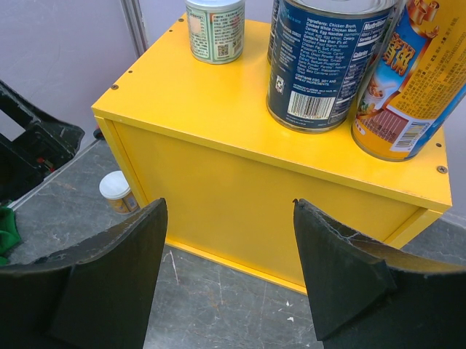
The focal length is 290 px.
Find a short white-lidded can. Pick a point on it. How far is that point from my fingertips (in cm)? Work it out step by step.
Where the fingertips would meet: pixel (229, 207), depth ~ 14.9 cm
Short white-lidded can: pixel (215, 21), depth ~ 29.7 cm
Forward = object depth - fingertip depth = 29.7 - 14.9 = 14.8 cm
Right of the fingertips ~ -1.6 cm
Down from the fingertips ~ -17.9 cm
Straight-line distance = sqrt(forward**2 + right**2 + down**2) = sqrt(14.8**2 + (-1.6)**2 + (-17.9)**2) = 23.3 cm
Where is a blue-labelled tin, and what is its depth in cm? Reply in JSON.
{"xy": [325, 39], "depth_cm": 19.8}
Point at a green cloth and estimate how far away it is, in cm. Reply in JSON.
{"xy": [10, 238], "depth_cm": 55.4}
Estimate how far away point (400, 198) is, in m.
0.240
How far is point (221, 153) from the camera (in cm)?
28.6
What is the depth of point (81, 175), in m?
0.669
